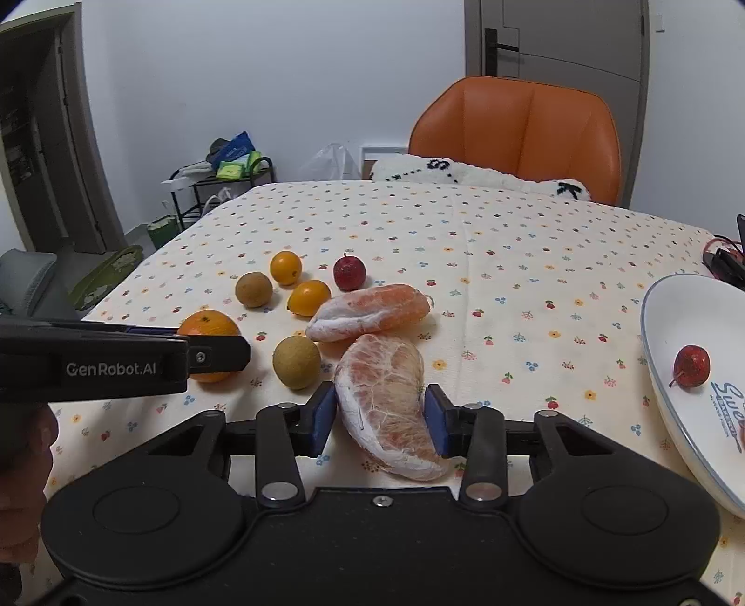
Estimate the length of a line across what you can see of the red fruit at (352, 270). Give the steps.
Actual size ≈ 2.3 cm
Edge pixels: (333, 274), (365, 269)
Apparent size = √((365 − 333)² + (274 − 269)²) = 32 px
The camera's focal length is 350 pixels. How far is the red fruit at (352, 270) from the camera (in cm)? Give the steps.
Distance from the camera = focal length × actual size ÷ apparent size = 350 × 2.3 ÷ 32 = 25.2 cm
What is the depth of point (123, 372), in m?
0.09
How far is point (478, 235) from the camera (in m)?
0.32
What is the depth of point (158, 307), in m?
0.25
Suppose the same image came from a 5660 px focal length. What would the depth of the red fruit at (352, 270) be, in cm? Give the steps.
Distance from the camera = focal length × actual size ÷ apparent size = 5660 × 2.3 ÷ 32 = 406.8 cm
